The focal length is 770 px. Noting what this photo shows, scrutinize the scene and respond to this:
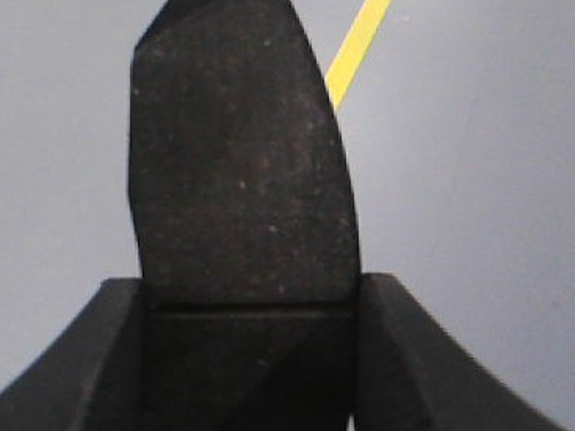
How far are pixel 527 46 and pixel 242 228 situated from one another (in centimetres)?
159.4

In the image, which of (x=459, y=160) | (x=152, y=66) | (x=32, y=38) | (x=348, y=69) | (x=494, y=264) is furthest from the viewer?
(x=32, y=38)

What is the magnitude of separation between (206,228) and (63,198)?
1.343 m

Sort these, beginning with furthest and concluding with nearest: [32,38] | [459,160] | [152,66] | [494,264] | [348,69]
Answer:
[32,38]
[348,69]
[459,160]
[494,264]
[152,66]

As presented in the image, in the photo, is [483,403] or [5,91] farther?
[5,91]

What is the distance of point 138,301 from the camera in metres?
0.111

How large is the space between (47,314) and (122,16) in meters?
0.787

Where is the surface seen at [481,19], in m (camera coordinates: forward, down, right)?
(1.656, -0.420, 0.415)

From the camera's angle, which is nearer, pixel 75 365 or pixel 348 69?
pixel 75 365

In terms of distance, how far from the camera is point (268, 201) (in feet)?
0.383

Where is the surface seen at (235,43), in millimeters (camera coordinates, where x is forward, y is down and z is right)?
(112, -25, -8)

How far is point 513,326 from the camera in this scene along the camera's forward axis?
121.3cm

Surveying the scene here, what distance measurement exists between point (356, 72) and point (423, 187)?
0.337 meters

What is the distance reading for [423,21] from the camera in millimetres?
1672

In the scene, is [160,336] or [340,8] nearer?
[160,336]

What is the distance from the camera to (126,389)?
0.334 feet

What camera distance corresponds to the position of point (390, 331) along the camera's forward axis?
10.1 cm

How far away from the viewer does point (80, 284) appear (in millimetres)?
1282

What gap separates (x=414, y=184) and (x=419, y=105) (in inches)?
7.87

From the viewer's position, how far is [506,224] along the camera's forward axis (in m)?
1.325

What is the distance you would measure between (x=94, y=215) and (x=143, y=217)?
129.1cm

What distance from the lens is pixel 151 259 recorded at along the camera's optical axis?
11.8 cm

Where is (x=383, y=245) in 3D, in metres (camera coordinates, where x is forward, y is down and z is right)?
(1.314, 0.048, 0.158)
